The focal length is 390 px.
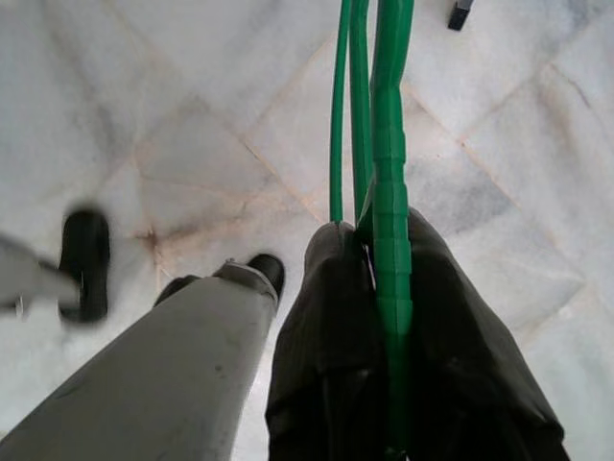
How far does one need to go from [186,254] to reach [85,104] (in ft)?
0.924

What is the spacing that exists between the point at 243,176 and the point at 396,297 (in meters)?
0.579

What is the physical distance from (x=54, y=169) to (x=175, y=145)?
0.637 ft

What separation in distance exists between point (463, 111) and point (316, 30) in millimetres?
269

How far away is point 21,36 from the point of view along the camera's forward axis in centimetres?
60.0

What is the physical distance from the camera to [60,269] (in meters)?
0.566

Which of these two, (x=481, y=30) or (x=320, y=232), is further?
(x=481, y=30)

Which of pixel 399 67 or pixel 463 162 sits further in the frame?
pixel 463 162

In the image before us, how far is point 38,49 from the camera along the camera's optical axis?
60.2cm

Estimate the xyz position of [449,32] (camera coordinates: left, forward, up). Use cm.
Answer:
(-23.0, 61.5, 30.9)

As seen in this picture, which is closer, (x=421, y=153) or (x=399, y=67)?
(x=399, y=67)

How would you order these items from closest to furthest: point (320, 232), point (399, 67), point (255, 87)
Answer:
point (399, 67) < point (320, 232) < point (255, 87)

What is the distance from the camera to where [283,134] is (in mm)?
618

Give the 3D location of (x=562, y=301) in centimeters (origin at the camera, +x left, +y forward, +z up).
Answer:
(-43.4, 65.2, -12.5)

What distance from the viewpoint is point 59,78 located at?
0.606 meters

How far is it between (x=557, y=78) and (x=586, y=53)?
0.197 ft

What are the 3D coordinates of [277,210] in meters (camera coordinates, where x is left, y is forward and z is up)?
(0.044, 0.625, 0.025)

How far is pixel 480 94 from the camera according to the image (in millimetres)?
624

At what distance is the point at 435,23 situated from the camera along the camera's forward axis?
0.614m

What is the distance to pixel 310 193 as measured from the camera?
0.625 meters

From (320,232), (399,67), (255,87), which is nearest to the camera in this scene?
(399,67)

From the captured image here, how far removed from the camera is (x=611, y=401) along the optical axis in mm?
663

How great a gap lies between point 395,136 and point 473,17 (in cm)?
68.2
